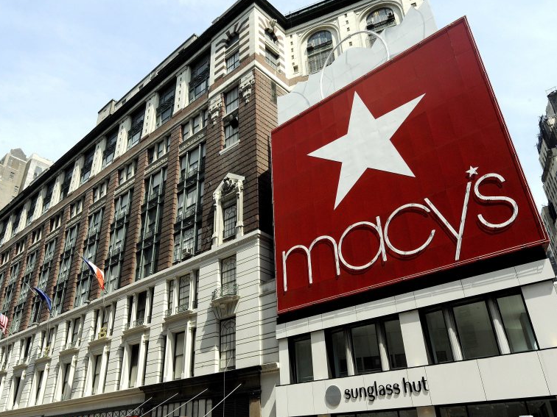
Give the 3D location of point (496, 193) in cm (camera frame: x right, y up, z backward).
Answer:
(958, 70, -2128)

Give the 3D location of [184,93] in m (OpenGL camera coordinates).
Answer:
(-9.73, 11.89, -47.66)

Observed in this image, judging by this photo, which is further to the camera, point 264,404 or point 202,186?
point 202,186

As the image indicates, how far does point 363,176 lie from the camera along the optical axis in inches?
1048

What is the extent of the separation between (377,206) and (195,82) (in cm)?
2884

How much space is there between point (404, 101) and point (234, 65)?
20917 mm

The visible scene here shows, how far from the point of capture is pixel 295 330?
26.2 m

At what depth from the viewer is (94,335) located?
4168 centimetres

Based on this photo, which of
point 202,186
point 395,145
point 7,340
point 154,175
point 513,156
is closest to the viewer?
point 513,156

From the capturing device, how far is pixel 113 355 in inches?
1511

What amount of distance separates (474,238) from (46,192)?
6242cm

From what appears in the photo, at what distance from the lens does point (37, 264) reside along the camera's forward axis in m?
58.3

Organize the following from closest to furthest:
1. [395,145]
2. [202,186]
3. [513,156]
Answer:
[513,156]
[395,145]
[202,186]

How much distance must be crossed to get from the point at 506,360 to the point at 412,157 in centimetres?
1052

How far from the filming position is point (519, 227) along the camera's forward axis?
20.2 meters

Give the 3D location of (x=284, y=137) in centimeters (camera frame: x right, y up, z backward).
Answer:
(40, 500, -3269)

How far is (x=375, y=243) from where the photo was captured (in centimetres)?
2469

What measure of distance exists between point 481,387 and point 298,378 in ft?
31.4

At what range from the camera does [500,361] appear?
1934 centimetres

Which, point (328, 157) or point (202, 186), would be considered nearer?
point (328, 157)

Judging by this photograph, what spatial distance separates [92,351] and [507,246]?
114 ft

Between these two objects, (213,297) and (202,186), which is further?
(202,186)

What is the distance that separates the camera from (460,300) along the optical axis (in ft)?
70.2
